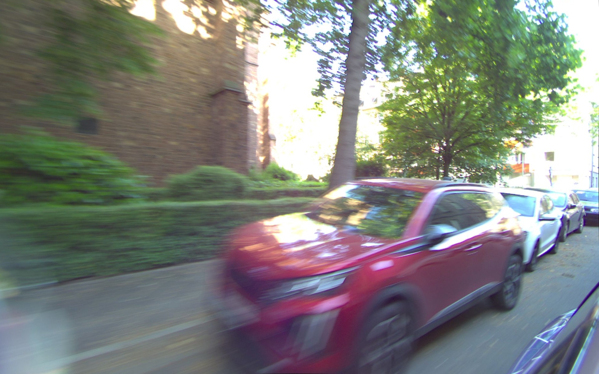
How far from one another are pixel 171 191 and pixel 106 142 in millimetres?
6044

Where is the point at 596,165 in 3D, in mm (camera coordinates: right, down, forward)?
(36704, -2095, 37688)

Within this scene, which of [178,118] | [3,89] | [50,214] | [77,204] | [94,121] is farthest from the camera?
[178,118]

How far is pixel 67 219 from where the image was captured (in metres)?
4.10

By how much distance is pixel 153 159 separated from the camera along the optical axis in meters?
12.0

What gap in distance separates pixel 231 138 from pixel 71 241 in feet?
28.7

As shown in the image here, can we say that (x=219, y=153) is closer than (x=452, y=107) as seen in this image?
Yes

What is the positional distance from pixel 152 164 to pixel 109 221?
821 centimetres

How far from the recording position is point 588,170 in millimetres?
33090

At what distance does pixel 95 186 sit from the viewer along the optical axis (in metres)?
4.91

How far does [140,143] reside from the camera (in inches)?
461

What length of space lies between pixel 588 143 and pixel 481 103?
3107 cm

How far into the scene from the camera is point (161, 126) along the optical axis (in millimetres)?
12157

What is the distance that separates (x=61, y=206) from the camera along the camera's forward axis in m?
4.19

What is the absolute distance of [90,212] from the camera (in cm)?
425

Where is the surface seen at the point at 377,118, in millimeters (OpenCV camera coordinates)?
(4382, -3302, 16437)

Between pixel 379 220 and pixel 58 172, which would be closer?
pixel 379 220

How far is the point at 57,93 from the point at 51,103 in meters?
0.20

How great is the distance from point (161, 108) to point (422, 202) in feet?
38.4

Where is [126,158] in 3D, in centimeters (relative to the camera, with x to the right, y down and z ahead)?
(-621, -87, 1138)

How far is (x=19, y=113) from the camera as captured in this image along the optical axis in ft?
15.1

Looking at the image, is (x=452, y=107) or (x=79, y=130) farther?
(x=452, y=107)

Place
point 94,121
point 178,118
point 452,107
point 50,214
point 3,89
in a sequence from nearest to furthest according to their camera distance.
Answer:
point 50,214
point 3,89
point 94,121
point 178,118
point 452,107
